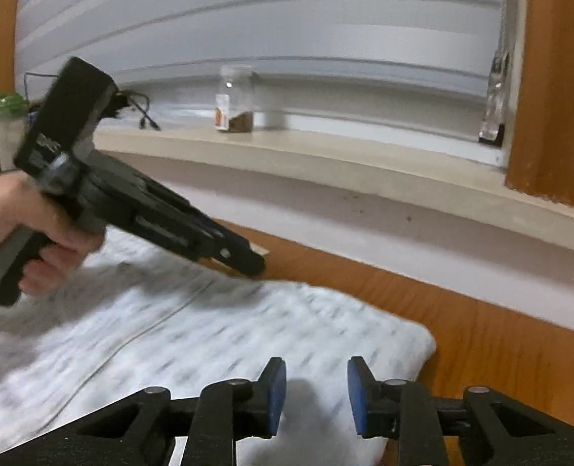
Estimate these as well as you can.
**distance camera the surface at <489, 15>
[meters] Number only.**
0.278

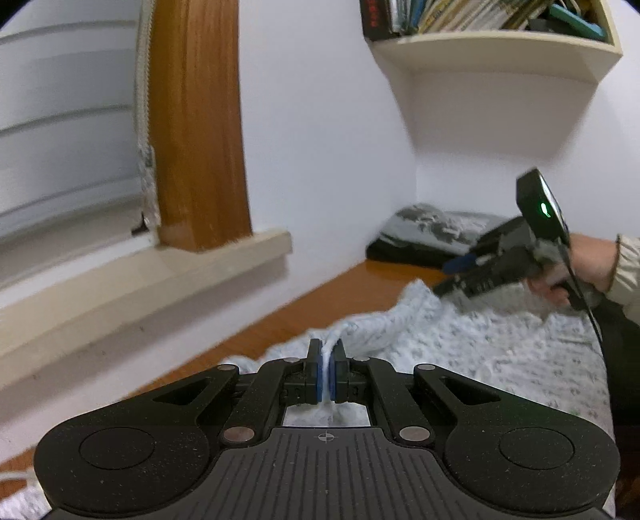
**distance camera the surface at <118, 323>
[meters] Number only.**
0.207

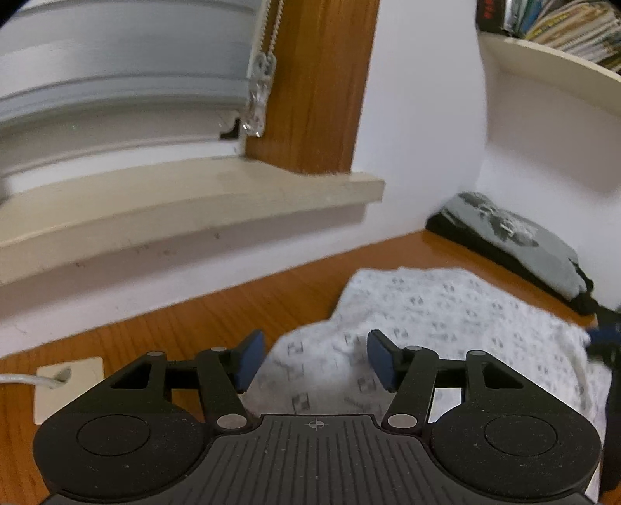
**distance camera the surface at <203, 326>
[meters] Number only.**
0.234

